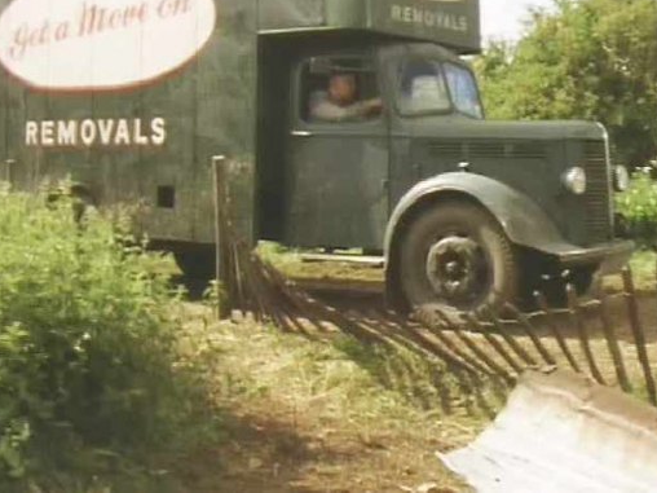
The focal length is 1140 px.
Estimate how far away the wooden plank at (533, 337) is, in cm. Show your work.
Edges: (512, 306), (554, 364)
Physical size ≈ 34.0 cm
Size in the image = √((554 − 512)² + (364 − 306)²) = 72 px
Depth = focal length × physical size / size in the image = 1140 × 34.0 / 72 = 538.3 cm
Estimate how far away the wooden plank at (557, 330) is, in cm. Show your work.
Edges: (539, 295), (575, 372)
Physical size ≈ 39.9 cm
Size in the image = √((575 − 539)² + (372 − 295)²) = 85 px
Depth = focal length × physical size / size in the image = 1140 × 39.9 / 85 = 535.1 cm
